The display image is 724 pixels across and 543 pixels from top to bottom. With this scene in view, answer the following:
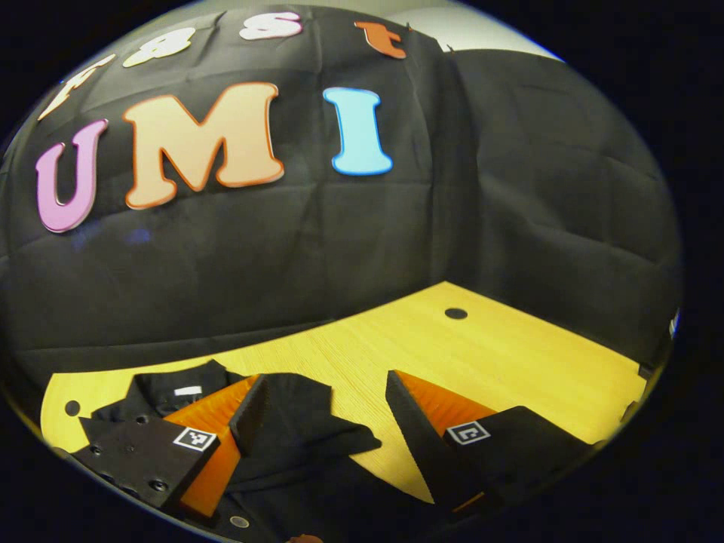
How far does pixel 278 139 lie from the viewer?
37.9 cm

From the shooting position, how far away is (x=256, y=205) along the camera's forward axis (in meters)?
0.39

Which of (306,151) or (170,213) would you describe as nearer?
(170,213)

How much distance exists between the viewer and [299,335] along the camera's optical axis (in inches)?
16.56

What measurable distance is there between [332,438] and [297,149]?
0.54m

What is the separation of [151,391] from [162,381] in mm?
32

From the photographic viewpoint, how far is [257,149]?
0.36m

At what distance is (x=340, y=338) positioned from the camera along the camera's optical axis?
1.370 feet

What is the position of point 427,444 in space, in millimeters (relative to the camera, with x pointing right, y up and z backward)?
(32, -81, -72)

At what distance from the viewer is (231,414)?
0.265ft

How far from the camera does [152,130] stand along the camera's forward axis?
0.800 feet

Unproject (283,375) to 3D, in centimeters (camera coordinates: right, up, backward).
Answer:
(-10.8, -17.2, -30.3)

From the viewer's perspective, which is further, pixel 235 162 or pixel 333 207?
pixel 333 207

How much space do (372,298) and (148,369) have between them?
525mm

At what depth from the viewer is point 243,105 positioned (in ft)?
1.04

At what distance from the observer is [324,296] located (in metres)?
0.52

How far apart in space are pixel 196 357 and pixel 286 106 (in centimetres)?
64.7

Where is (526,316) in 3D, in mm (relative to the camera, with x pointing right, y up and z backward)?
(400, -116, -462)

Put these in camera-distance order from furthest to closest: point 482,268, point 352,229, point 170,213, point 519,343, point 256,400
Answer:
point 482,268 > point 352,229 > point 519,343 > point 170,213 > point 256,400

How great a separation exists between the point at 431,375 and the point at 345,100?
644 mm

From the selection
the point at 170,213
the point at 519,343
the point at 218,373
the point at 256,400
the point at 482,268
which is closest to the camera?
the point at 256,400

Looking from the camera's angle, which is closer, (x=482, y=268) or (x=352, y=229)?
(x=352, y=229)

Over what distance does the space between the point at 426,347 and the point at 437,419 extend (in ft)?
1.07
